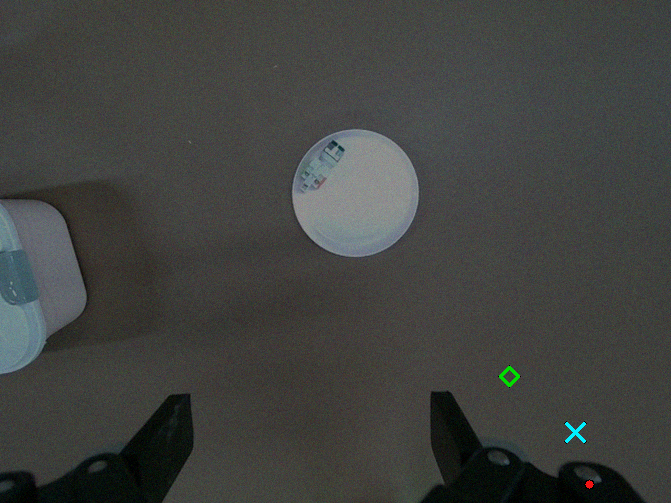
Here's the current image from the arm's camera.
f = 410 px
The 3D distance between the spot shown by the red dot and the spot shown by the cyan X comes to 70.6 centimeters.
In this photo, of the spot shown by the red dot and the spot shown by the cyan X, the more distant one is the spot shown by the cyan X.
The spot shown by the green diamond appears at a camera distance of 65.0 centimeters.
